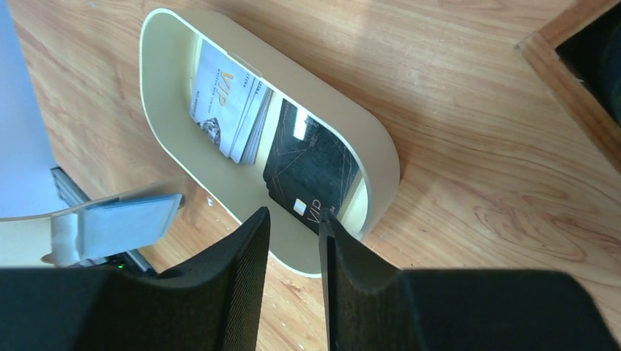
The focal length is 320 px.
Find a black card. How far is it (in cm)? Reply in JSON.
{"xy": [311, 166], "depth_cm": 19.6}
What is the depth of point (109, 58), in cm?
33.6
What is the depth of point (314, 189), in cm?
20.1
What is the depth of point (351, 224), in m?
0.19
